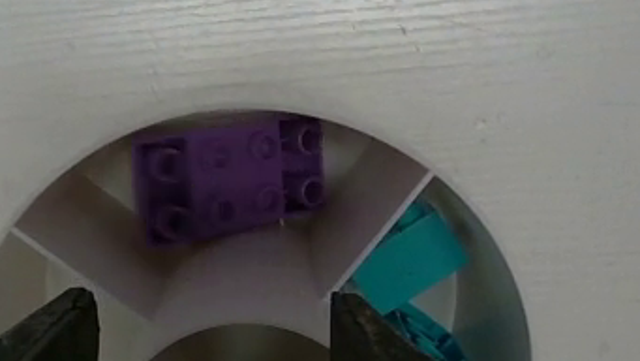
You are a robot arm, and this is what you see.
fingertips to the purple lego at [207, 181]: 8.2 cm
